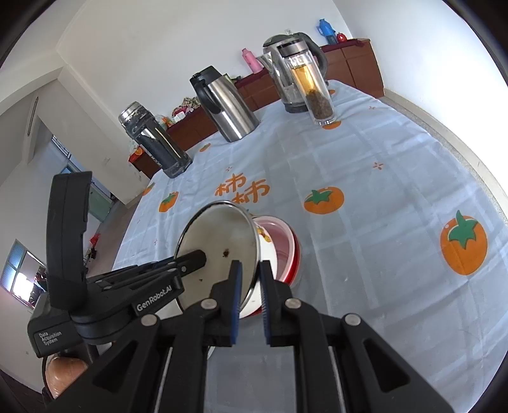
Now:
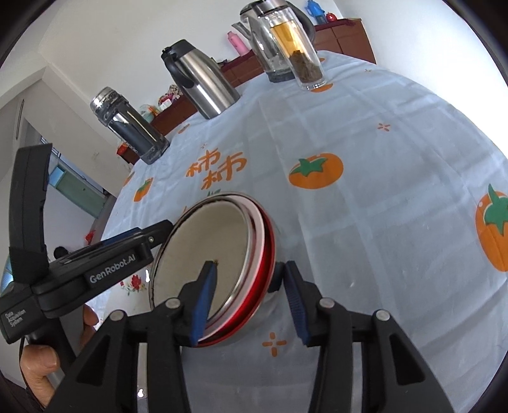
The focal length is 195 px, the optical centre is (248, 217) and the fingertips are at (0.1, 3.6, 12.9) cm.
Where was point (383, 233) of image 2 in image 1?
[367, 247]
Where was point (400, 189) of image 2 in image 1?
[382, 216]
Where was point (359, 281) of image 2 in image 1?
[350, 278]
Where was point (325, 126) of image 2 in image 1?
[333, 163]
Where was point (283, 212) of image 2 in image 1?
[299, 230]
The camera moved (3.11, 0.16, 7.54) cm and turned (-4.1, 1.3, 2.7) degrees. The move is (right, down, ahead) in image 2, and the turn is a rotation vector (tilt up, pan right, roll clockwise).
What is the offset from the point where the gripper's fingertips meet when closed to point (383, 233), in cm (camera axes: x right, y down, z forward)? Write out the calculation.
Same point in image 1: (367, 247)
Lens distortion: too large to triangulate
Depth ≈ 13.2 cm
Right of the camera ≈ 11.1 cm
Down from the camera ≈ 1.3 cm
Offset = (right, down, depth) - fingertips = (11.1, 1.3, 13.2) - (0.1, 3.6, 12.9) = (11.0, -2.3, 0.3) cm
Between the fingers? no
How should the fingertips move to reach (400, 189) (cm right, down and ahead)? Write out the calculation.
Same point in image 1: (382, 216)
Lens distortion: too large to triangulate
Depth ≈ 13.8 cm
Right of the camera ≈ 14.0 cm
Down from the camera ≈ -2.6 cm
Offset = (right, down, depth) - fingertips = (14.0, -2.6, 13.8) - (0.1, 3.6, 12.9) = (13.9, -6.2, 0.9) cm
Between the fingers? no
